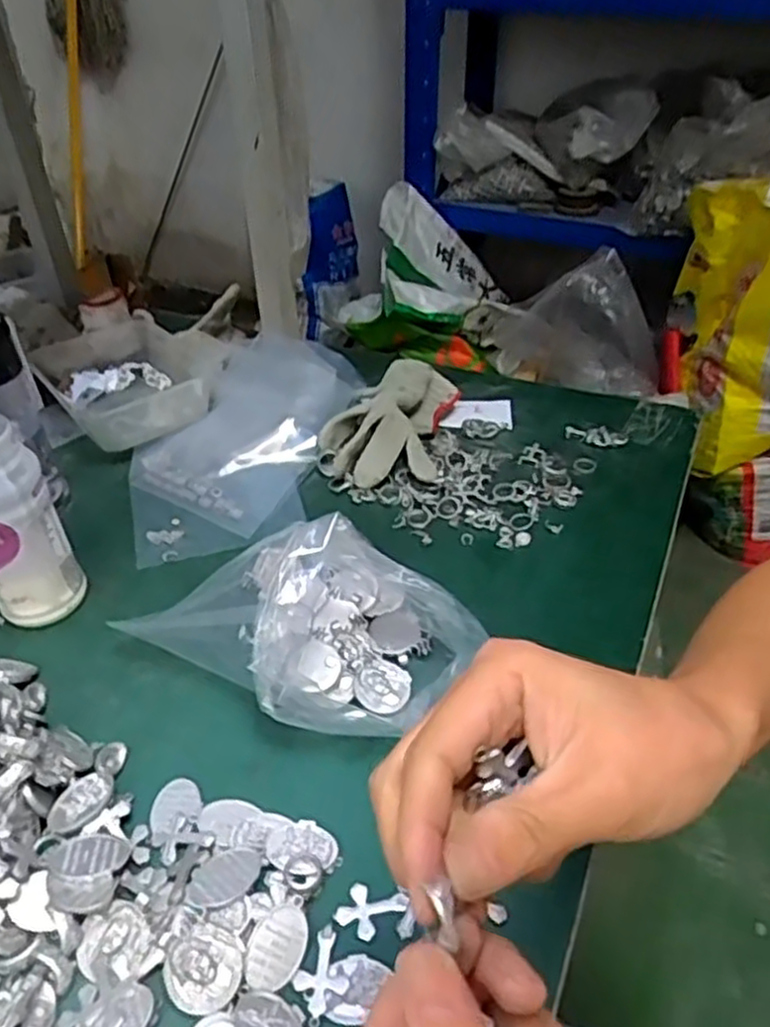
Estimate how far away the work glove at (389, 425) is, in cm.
74.0
